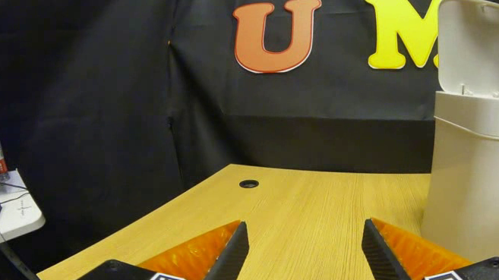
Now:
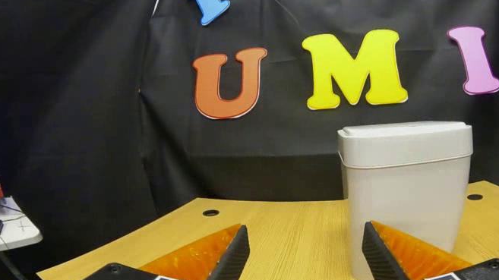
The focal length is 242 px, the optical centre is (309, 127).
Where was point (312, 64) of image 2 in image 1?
[375, 19]
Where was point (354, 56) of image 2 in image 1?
[422, 15]
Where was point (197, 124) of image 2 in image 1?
[236, 78]
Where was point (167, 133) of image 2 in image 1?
[200, 90]
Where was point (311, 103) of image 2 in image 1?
[373, 61]
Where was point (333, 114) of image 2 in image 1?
[397, 76]
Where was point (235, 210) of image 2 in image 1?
[278, 181]
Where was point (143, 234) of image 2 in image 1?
[167, 211]
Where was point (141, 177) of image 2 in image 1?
[167, 140]
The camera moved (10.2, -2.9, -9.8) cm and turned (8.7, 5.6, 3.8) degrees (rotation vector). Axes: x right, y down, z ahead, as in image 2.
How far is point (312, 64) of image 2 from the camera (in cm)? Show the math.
In image 1: (375, 19)
Lens distortion: too large to triangulate
Depth ~ 80.9 cm
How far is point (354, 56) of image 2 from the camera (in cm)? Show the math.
In image 1: (422, 15)
Lens distortion: too large to triangulate
Depth ~ 79.1 cm
